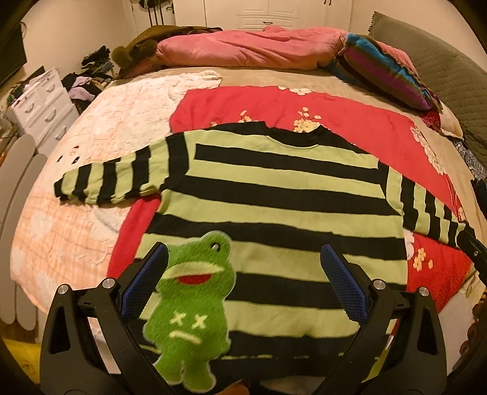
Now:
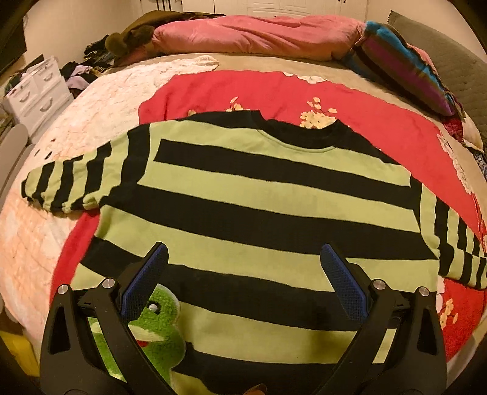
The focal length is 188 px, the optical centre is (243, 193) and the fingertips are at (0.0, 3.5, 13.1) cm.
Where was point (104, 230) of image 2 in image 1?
[165, 207]
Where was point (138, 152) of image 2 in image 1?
[178, 153]
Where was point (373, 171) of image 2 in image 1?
[347, 160]
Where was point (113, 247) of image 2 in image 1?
[173, 218]
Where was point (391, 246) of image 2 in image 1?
[361, 206]
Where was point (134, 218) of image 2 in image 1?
[188, 197]
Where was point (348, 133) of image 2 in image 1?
[328, 134]
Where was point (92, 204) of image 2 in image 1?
[149, 191]
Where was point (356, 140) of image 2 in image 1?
[335, 139]
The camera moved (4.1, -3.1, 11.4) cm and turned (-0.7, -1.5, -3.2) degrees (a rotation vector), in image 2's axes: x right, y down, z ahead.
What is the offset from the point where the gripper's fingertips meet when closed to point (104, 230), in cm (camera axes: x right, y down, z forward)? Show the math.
In image 1: (165, 207)
Lens distortion: too large to triangulate
Depth ≈ 16.9 cm
Right of the camera ≈ -15.9 cm
Down from the camera ≈ 4.3 cm
Offset = (right, down, depth) - fingertips = (-15.9, 4.3, 16.9) - (0.0, 3.5, 13.1) = (-15.9, 0.8, 3.8) cm
Would the fingertips close on that exact spot? no
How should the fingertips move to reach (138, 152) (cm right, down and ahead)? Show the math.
In image 1: (178, 153)
Lens distortion: too large to triangulate
Depth ≈ 24.7 cm
Right of the camera ≈ -15.7 cm
Down from the camera ≈ -6.2 cm
Offset = (right, down, depth) - fingertips = (-15.7, -6.2, 24.7) - (0.0, 3.5, 13.1) = (-15.7, -9.7, 11.6) cm
Would the fingertips close on that exact spot? no
